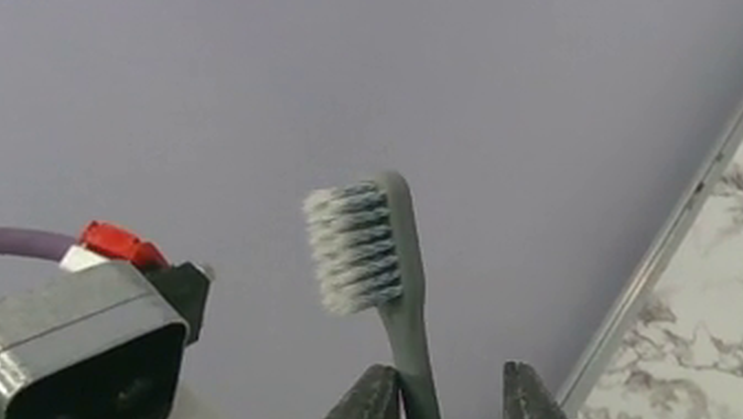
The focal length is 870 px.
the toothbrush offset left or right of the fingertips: Left: 17 mm.
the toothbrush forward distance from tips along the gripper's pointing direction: 26 mm.
